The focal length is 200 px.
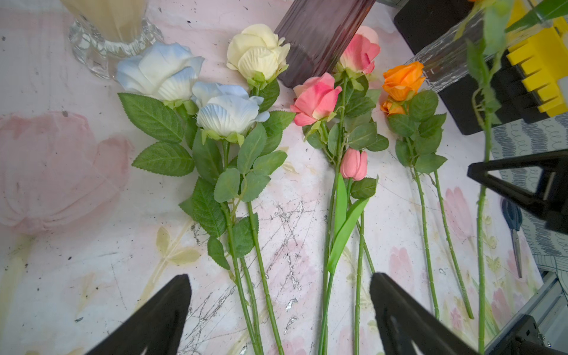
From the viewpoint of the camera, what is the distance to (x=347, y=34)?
245mm

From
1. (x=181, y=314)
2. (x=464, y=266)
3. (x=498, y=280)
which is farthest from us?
(x=498, y=280)

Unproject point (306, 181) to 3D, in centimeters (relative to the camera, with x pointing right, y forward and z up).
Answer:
(3.8, 29.0, -1.1)

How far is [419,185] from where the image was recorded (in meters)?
0.365

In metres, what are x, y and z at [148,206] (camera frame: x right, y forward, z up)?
(-0.138, 0.208, -0.033)

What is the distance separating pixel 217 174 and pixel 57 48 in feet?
0.666

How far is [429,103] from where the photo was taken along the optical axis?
0.335 m

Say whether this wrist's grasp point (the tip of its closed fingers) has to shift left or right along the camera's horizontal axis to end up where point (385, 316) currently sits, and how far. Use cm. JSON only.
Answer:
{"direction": "right", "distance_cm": 4.5}

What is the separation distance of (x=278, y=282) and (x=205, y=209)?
12.1 cm

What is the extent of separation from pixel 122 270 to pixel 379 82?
0.496 metres

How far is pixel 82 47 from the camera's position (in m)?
0.202

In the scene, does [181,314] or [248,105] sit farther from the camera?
[248,105]

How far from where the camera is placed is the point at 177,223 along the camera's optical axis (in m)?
0.215

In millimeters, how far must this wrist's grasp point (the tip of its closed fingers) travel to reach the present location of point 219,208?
146

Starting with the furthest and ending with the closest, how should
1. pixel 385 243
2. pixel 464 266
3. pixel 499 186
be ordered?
1. pixel 464 266
2. pixel 385 243
3. pixel 499 186

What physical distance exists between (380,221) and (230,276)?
0.246 m

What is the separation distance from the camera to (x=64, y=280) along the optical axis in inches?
6.74

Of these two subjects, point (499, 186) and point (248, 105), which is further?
point (499, 186)

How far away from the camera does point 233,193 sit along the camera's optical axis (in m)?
0.211

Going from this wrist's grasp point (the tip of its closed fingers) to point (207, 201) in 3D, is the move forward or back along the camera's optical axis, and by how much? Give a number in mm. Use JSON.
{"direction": "forward", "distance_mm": 122}

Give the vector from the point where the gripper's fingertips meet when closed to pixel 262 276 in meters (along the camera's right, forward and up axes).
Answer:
(-0.021, 0.133, -0.061)

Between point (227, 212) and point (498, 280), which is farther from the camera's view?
point (498, 280)

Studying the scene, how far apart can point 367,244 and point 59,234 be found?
14.08 inches

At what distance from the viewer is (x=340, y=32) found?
23.8cm

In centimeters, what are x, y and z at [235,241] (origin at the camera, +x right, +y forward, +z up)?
(-5.0, 22.5, -7.2)

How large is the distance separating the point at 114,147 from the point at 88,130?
28 millimetres

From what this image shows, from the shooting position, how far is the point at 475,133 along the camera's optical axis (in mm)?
527
